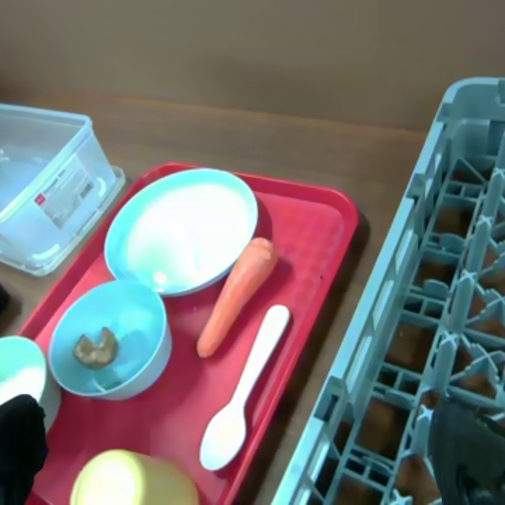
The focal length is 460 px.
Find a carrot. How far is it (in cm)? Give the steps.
Pixel: (257, 261)
Opposite edges: (198, 349), (270, 241)
Apparent span = sqrt((270 - 198)^2 + (349 - 241)^2) = 130 px
Physical span ≈ 12.7 cm
Depth = focal length * physical span / apparent span = 460 * 12.7 / 130 = 44.9 cm
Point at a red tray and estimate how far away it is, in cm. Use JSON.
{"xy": [153, 422], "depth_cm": 40.8}
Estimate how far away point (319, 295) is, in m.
0.427
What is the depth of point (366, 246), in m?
0.464
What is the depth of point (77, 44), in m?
0.724
